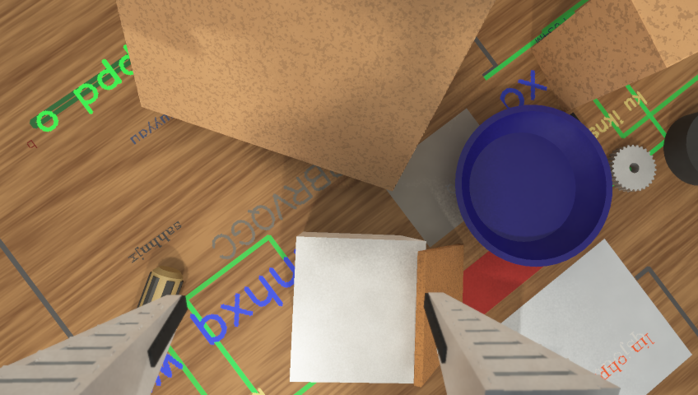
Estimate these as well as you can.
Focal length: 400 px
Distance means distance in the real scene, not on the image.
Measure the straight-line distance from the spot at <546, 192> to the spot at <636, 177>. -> Roughly 6.7 cm
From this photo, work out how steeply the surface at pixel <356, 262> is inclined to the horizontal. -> Roughly 0°
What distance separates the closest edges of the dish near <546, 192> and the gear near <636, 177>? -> Roughly 1.5 cm
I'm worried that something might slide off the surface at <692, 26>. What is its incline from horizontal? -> Roughly 0°
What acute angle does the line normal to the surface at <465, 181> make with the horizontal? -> Roughly 36°
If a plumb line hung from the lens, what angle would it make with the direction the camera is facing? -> Roughly 5°
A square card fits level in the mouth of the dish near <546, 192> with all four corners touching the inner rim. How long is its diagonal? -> Roughly 10.2 cm
